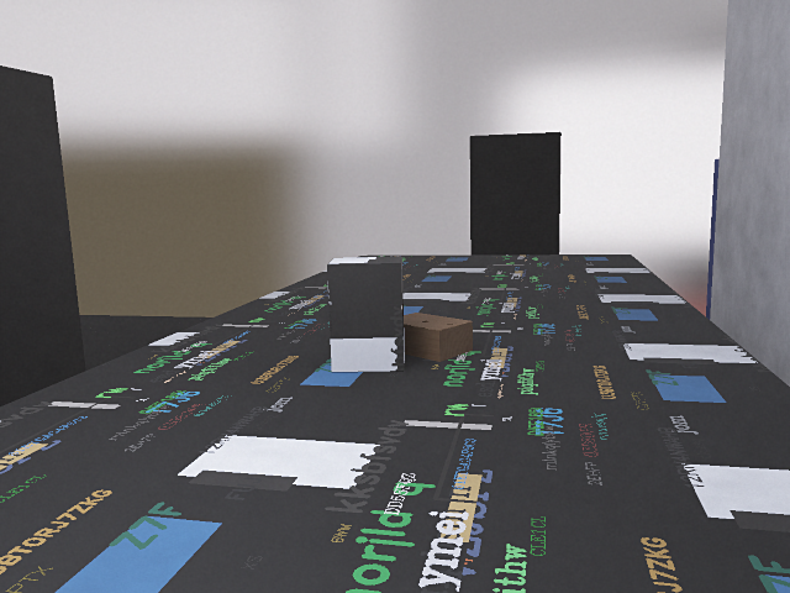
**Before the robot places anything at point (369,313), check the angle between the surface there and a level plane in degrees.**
90

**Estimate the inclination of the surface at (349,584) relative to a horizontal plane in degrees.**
0

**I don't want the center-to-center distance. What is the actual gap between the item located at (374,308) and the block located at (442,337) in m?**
0.011

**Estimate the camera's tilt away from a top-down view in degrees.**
80

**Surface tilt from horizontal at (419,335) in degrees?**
90

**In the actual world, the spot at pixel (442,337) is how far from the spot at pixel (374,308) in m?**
0.077

